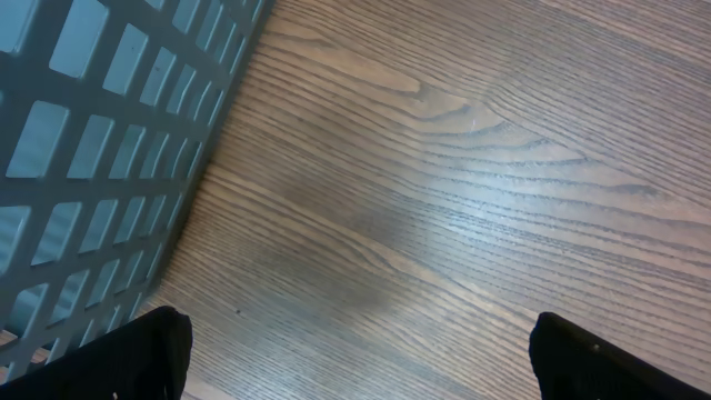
Input: How far away from the viewer does the surface at (371, 352) sit (mm)?
Output: 277 millimeters.
Input: The surface at (199, 39) is how far from the camera (mm)?
Output: 180 millimeters.
Input: Next, the distance between the surface at (586, 259) and the surface at (199, 39). (Unit: mm)
Output: 290 millimeters.
